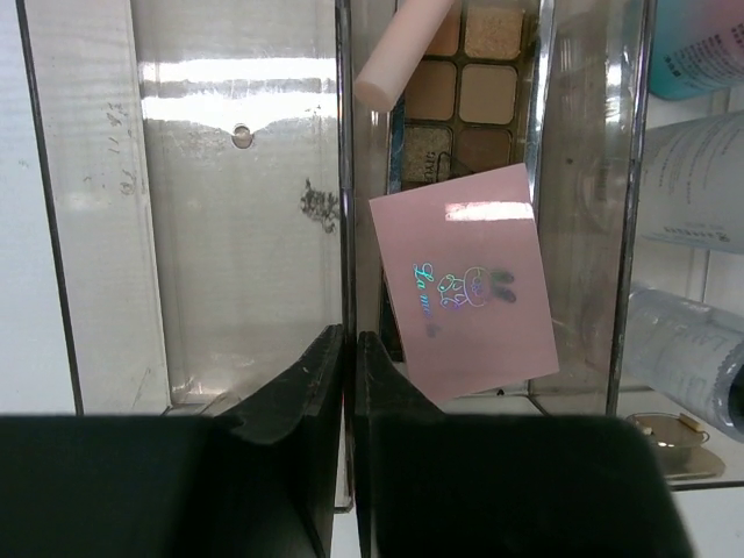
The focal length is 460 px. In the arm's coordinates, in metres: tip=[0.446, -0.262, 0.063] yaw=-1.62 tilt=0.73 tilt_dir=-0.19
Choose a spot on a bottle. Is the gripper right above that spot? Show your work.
Bottle: at (682, 343)
Going straight down, the gripper lands at: (350, 337)
Offset right in the picture ≈ 0.107 m
Offset up in the picture ≈ -0.002 m
Picture right, in the arm's axes = (cos(yaw), sin(yaw)) = (cos(-1.62), sin(-1.62)) = (-0.049, -0.999)
Picture up, in the arm's axes = (-sin(yaw), cos(yaw)) = (0.999, -0.049)
Move = offset right · picture right + offset up · picture up = 0.107 · (-0.049, -0.999) + (-0.002) · (0.999, -0.049) = (-0.007, -0.107) m
Target = tip + move = (0.446, -0.262) + (-0.007, -0.107) = (0.439, -0.369) m
Length of the move = √((-0.007)² + (-0.107)²) = 0.107 m
Lined up (within 0.02 m)? 0.107 ≥ 0.02, so no
